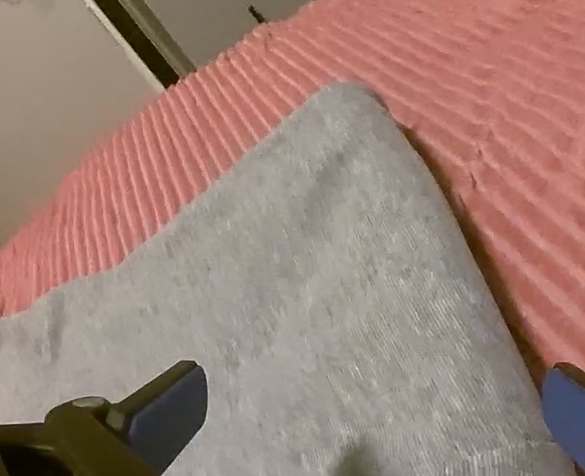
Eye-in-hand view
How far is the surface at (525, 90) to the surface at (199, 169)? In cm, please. 26.6
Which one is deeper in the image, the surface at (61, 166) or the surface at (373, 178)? surface at (61, 166)
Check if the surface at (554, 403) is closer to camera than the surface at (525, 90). Yes
